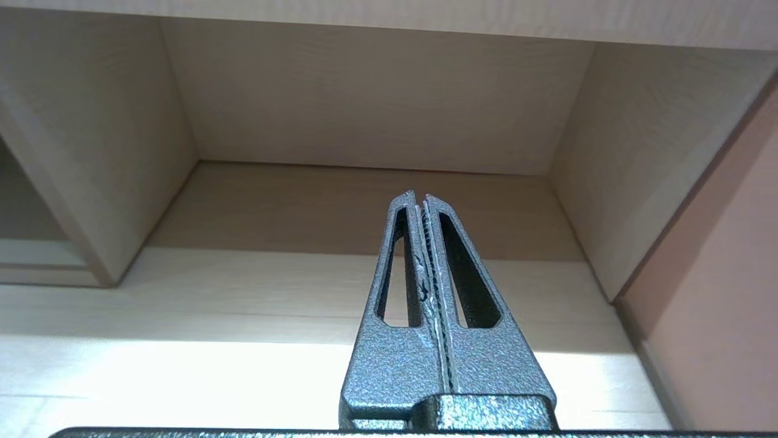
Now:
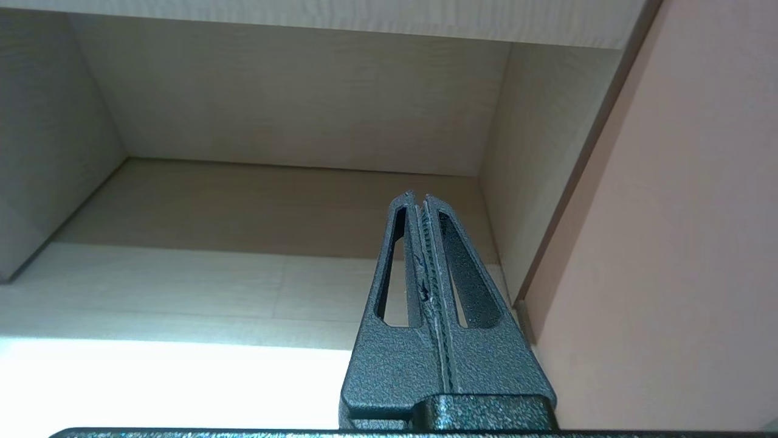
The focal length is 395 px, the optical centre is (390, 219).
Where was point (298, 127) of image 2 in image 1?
[374, 129]
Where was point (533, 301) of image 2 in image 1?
[640, 299]
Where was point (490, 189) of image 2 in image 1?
[566, 188]
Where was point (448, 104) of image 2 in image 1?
[525, 105]
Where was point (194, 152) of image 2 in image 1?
[266, 155]
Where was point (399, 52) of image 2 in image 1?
[484, 54]
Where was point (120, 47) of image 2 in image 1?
[206, 51]
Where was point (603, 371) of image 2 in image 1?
[758, 365]
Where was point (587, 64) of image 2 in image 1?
[725, 65]
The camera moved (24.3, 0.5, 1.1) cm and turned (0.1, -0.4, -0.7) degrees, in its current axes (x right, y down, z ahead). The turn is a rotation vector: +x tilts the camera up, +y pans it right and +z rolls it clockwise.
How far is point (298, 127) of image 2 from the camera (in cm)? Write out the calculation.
Match in image 1: (374, 129)
Lens distortion: small
With the camera's turn undone = (374, 129) rotated by (-0.1, 0.4, 0.7) degrees = (378, 130)
Shift in x = 378 - 298 = 80 px
Pixels from centre = 378 - 390 = -12 px
Depth = (focal length * move right - pixels from centre * move ahead) / shift = (395 * 24.3 - (-12) * 1.1) / 80 = (9598.5 - (-13.2)) / 80 = 9611.7 / 80 = 120.1 cm
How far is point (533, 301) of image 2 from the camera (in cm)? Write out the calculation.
Match in image 1: (640, 299)
Lens distortion: small
With the camera's turn undone = (640, 299) rotated by (-0.1, 0.4, 0.7) degrees = (643, 303)
Shift in x = 643 - 533 = 110 px
Pixels from centre = 643 - 390 = 253 px
Depth = (focal length * move right - pixels from centre * move ahead) / shift = (395 * 24.3 - 253 * 1.1) / 110 = (9598.5 - 278.3) / 110 = 9320.2 / 110 = 84.7 cm
